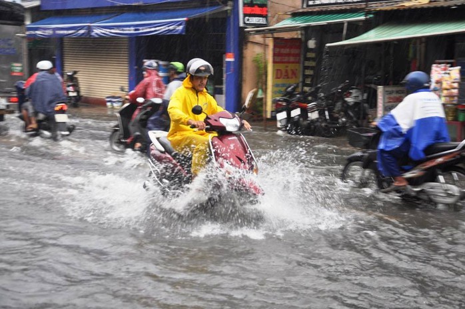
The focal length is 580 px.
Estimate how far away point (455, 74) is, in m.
10.70
